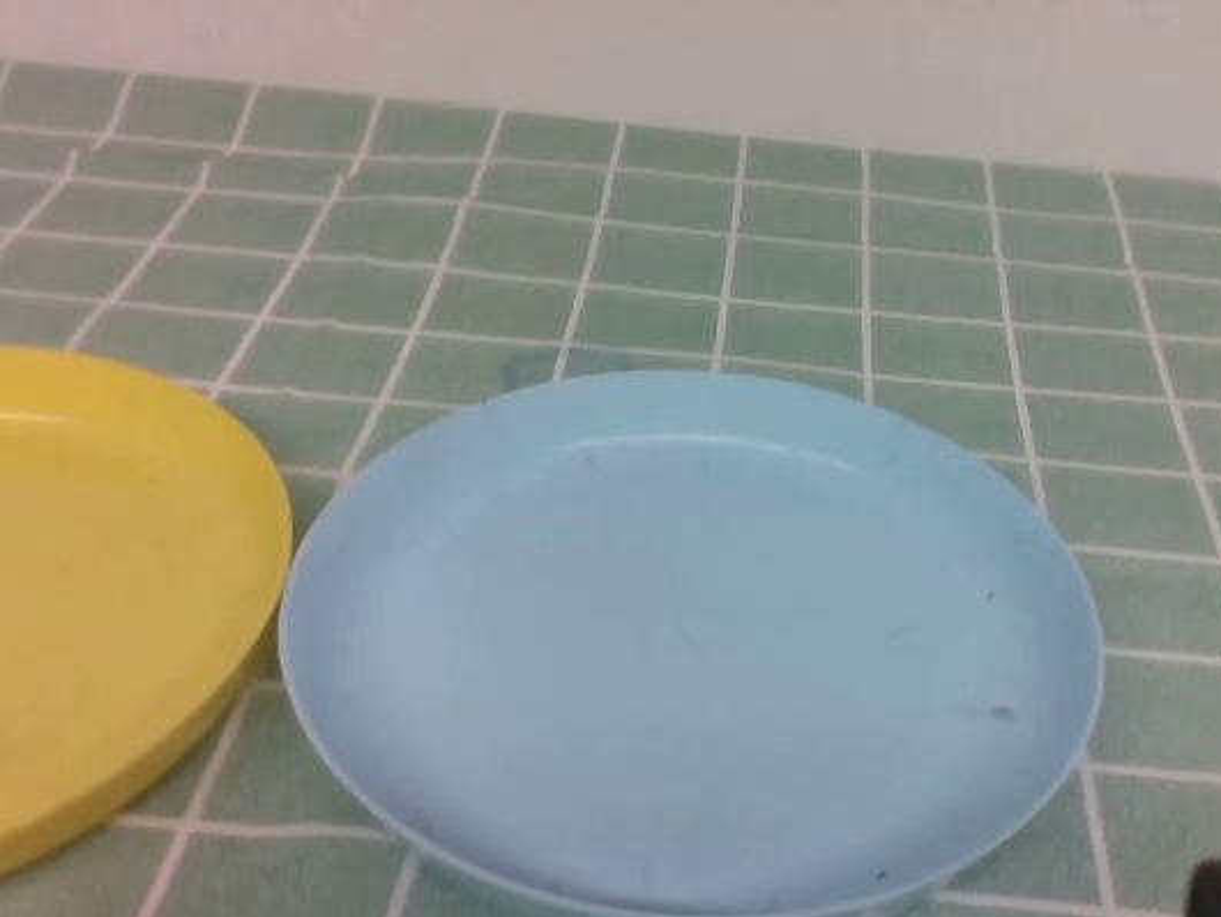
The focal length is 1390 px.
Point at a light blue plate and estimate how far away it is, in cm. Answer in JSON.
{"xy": [687, 634], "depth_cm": 34.4}
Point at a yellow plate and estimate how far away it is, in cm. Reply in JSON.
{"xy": [116, 588], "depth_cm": 34.6}
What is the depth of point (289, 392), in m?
0.419
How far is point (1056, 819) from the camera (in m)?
0.310
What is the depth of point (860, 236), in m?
0.531
